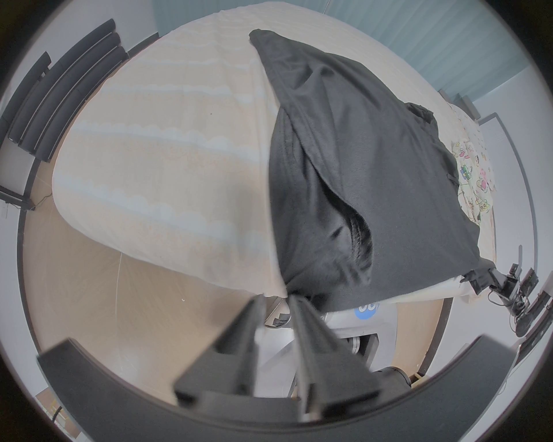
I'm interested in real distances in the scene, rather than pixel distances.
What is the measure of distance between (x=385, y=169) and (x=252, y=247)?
0.597 ft

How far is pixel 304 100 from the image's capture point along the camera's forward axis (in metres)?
0.14

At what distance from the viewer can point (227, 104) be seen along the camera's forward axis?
5.41 inches

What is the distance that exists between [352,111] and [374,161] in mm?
81

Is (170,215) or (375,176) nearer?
(170,215)

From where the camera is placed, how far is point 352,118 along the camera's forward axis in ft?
0.51

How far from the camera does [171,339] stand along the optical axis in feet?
1.39

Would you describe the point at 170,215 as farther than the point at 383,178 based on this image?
No

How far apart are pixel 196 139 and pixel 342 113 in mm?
173

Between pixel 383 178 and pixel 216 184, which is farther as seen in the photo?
pixel 383 178

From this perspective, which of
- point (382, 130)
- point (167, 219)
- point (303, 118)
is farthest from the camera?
point (382, 130)

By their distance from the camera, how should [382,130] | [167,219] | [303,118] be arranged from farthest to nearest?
1. [382,130]
2. [303,118]
3. [167,219]

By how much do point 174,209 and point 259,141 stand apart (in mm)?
101

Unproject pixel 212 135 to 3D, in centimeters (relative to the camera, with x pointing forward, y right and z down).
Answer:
(12.8, -6.2, -8.3)

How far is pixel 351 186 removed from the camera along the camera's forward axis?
139 mm

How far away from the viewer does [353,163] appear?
0.14 m

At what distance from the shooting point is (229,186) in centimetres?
12.5

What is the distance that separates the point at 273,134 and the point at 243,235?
0.344ft

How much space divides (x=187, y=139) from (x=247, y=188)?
8.0 centimetres

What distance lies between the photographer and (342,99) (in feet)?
0.54

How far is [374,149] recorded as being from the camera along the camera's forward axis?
0.15 metres

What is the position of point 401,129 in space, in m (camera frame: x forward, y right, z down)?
(0.185, 0.217, -0.158)

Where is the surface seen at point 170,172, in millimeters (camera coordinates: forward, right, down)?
(115, -94, -44)
